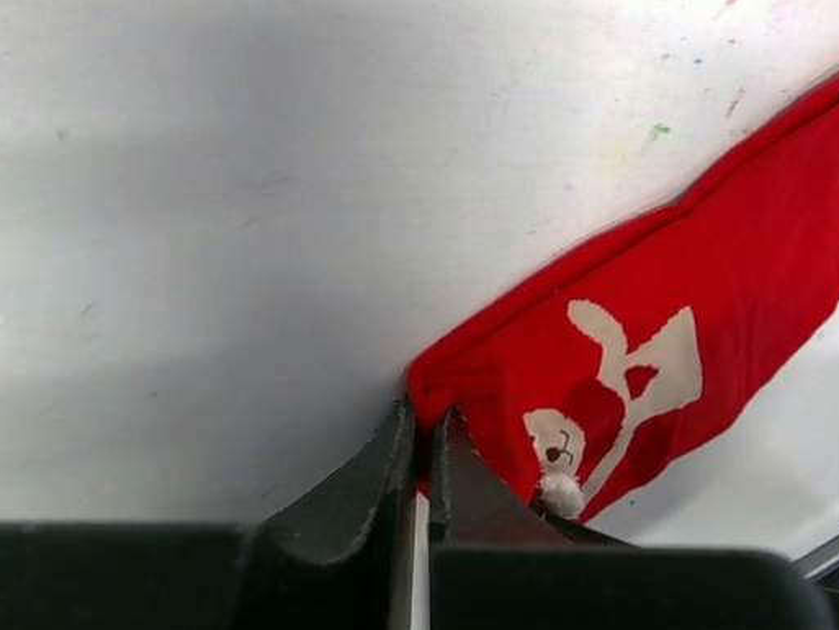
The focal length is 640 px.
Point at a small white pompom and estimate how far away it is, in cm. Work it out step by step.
Location: (561, 493)
Edges: (562, 473), (562, 516)
Span in the image = 516 - 473 = 43 px
Real span: about 1.2 cm
Distance = focal length * real span / span in the image = 640 * 1.2 / 43 = 17.9 cm
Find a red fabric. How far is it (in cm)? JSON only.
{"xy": [812, 205], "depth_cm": 19.8}
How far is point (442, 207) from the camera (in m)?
0.138
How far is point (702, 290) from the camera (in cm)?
18.2
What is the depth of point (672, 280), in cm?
17.6
